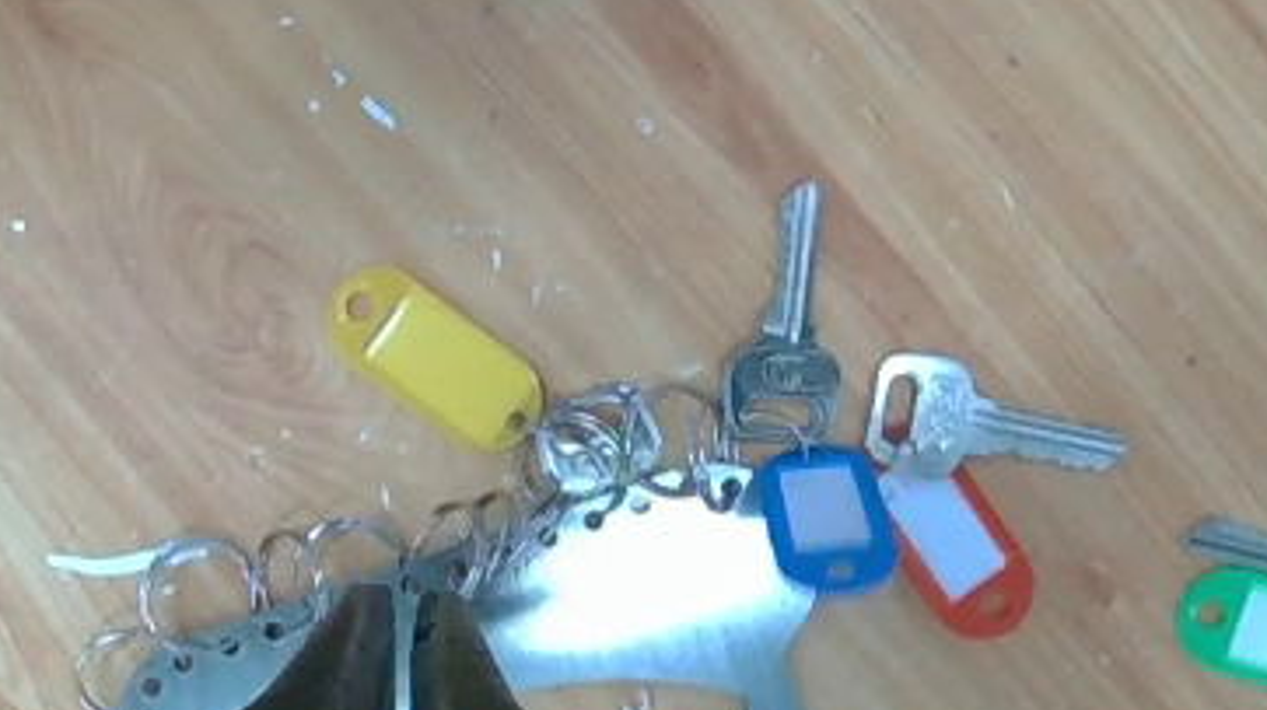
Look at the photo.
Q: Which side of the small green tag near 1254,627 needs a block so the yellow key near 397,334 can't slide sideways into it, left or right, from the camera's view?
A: Left
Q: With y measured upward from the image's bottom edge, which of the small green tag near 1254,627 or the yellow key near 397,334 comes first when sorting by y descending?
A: The yellow key
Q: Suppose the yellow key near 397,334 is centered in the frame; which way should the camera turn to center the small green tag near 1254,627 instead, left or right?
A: Right
